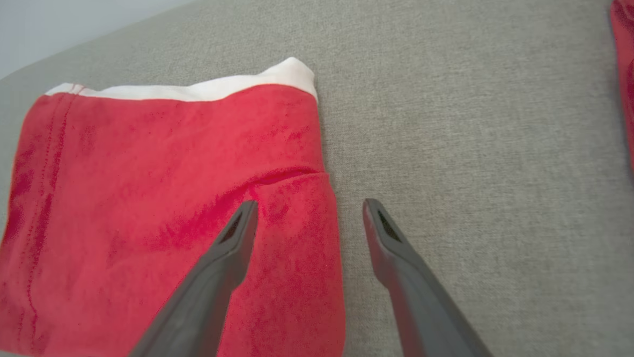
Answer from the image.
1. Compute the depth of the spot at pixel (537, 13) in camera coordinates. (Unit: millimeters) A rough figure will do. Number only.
166
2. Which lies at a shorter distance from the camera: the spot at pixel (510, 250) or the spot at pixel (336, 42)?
spot at pixel (510, 250)
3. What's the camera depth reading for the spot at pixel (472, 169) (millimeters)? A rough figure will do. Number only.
141
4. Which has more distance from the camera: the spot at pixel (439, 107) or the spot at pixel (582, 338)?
spot at pixel (439, 107)
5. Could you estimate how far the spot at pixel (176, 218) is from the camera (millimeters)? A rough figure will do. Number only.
140
